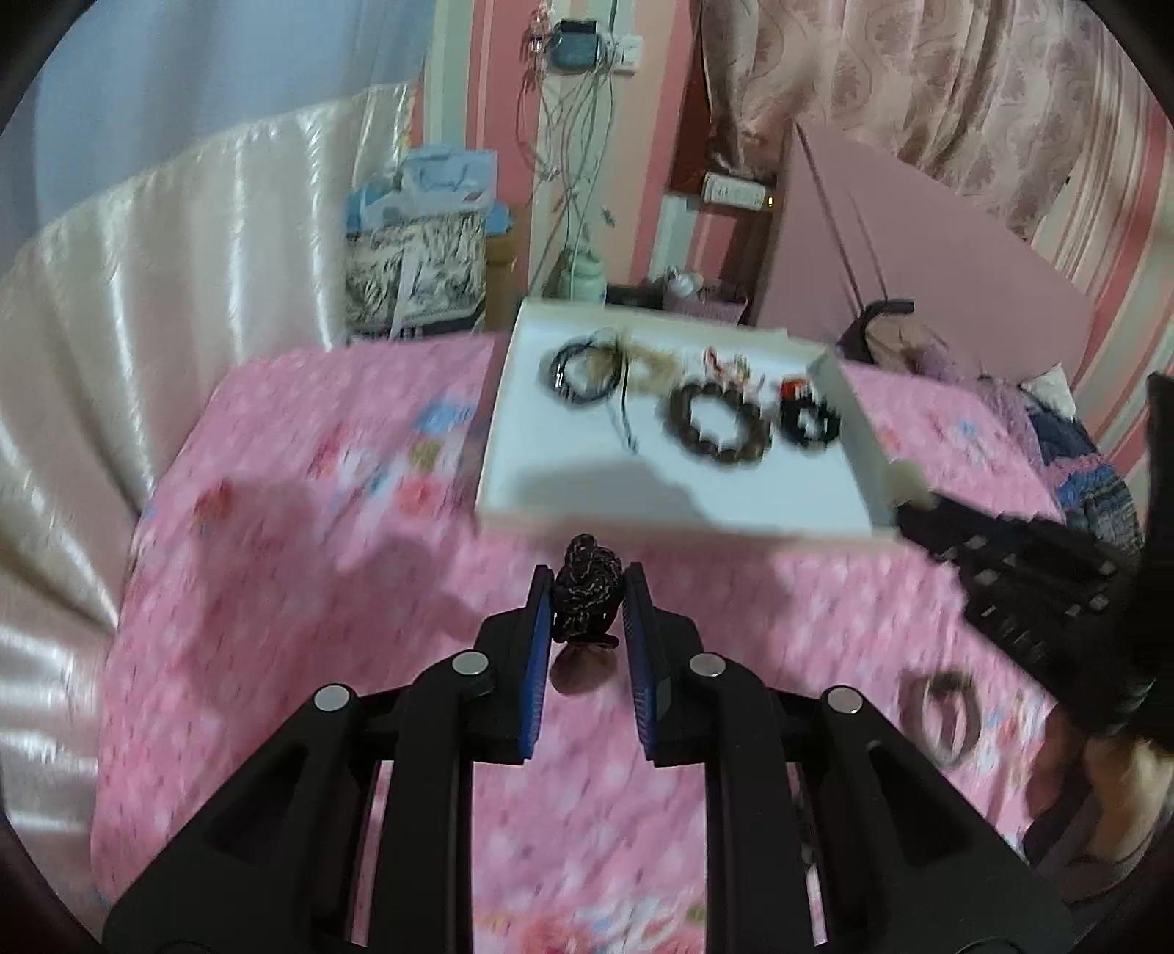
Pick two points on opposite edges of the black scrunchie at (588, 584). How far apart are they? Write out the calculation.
Real span ≈ 1.7 cm
Opposite edges: (553, 587), (622, 593)
Apparent span = √((622 − 553)² + (593 − 587)²) = 69 px
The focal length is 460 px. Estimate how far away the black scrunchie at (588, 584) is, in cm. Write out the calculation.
Distance = focal length × real span / apparent span = 460 × 1.7 / 69 = 11.3 cm
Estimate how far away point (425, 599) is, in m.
0.244
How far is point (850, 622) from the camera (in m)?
0.265
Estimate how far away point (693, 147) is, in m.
0.782
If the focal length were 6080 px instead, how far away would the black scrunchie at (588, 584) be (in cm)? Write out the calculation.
Distance = focal length × real span / apparent span = 6080 × 1.7 / 69 = 149.8 cm
